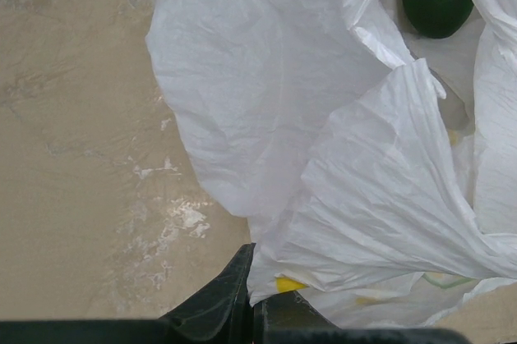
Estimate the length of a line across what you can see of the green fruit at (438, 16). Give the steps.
Actual size ≈ 4.7 cm
Opposite edges: (407, 16), (468, 16)
Size in the image = 468 - 407 = 61 px
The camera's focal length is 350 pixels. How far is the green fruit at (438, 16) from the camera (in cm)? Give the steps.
Depth = focal length · actual size / size in the image = 350 · 4.7 / 61 = 27.0 cm
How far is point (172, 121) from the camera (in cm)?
32.4
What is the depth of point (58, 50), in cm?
33.0
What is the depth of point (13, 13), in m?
0.332
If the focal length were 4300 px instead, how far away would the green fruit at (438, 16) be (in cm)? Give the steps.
Depth = focal length · actual size / size in the image = 4300 · 4.7 / 61 = 331.3 cm
